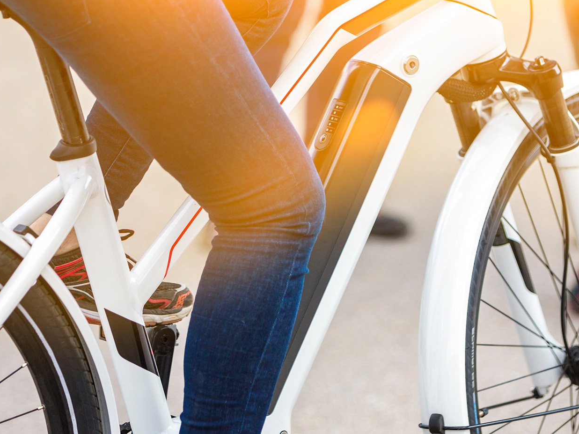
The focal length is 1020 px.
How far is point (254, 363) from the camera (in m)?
1.064
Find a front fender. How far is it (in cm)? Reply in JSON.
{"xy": [464, 254], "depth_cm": 119.4}
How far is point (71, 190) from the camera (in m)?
1.069
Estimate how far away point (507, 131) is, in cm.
127.1
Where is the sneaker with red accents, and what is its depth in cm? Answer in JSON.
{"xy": [154, 309], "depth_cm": 122.8}
